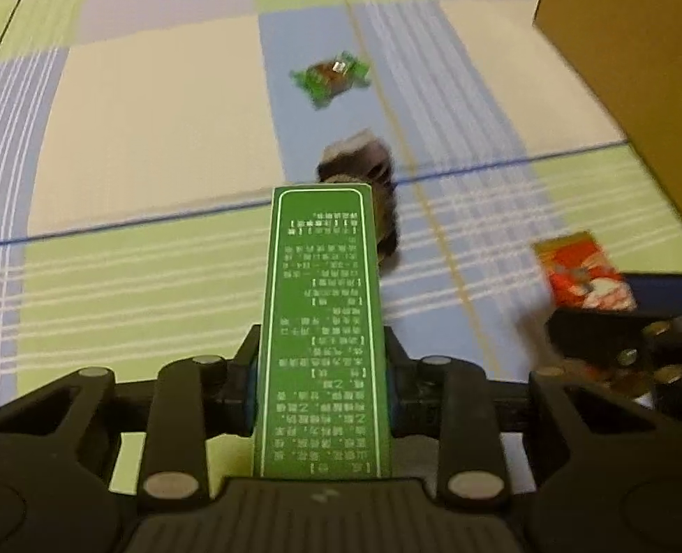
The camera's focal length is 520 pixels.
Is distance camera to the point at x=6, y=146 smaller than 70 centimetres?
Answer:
Yes
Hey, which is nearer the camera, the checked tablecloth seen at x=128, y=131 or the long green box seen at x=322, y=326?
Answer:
The long green box
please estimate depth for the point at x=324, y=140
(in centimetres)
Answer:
29.3 centimetres
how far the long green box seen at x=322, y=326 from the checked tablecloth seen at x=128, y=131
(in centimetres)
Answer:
22.7 centimetres
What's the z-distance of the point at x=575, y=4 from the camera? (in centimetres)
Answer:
31.2 centimetres
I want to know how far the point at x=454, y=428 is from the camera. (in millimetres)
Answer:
80 millimetres
